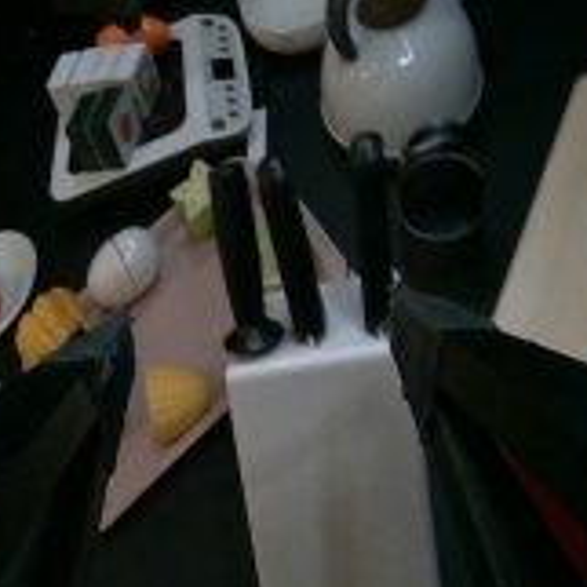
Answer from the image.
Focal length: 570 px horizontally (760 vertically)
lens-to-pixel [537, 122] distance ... 17.9 inches.
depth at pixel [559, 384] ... 3.8 inches.
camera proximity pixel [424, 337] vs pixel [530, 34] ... Pixel [424, 337].
